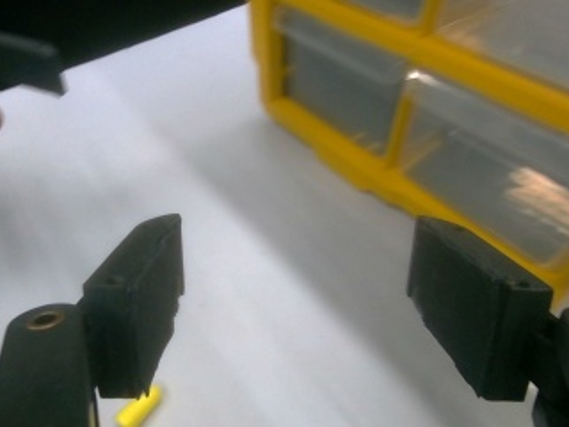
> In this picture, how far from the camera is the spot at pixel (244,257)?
25.9cm
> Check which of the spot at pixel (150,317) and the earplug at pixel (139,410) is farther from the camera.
The earplug at pixel (139,410)
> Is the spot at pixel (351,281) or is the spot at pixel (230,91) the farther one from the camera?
The spot at pixel (230,91)
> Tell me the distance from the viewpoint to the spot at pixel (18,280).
24.7cm
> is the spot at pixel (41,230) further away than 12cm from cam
Yes
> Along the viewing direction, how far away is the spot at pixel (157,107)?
36.8cm
